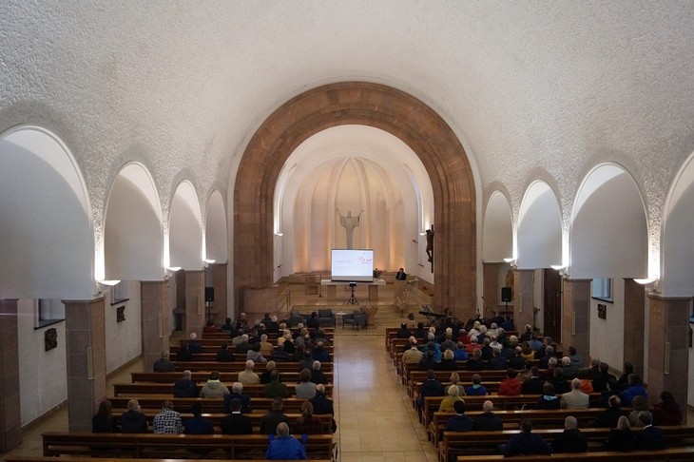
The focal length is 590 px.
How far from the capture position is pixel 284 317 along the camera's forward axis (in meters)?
19.5

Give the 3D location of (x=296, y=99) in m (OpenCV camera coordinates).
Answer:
(-1.58, -4.09, 18.34)

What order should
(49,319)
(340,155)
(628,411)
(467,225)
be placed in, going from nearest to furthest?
(628,411), (49,319), (467,225), (340,155)

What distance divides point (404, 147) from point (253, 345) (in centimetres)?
1276

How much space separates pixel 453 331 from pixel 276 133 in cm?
840

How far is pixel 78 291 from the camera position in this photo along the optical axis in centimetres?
865

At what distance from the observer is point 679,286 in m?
8.98

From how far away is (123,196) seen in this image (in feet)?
37.2

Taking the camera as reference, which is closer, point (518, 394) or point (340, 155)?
point (518, 394)

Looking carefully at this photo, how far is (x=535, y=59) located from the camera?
1036 cm

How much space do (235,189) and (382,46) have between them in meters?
6.74

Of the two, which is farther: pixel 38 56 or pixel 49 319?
pixel 49 319

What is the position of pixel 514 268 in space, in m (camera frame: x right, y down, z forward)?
(4.34, 0.97, 15.27)

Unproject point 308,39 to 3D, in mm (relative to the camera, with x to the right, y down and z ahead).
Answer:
(-897, -4463, 13773)

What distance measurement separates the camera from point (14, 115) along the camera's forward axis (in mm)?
6246

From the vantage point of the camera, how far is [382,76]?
1759 centimetres

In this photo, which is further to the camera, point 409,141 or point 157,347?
point 409,141

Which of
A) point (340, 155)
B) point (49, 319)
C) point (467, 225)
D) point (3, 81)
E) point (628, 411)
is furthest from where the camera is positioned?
point (340, 155)

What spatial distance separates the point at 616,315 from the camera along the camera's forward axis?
13.6 metres

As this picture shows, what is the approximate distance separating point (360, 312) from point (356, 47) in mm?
8462

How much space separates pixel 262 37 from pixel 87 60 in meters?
5.59

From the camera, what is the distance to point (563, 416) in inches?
331

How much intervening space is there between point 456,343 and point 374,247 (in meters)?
18.6
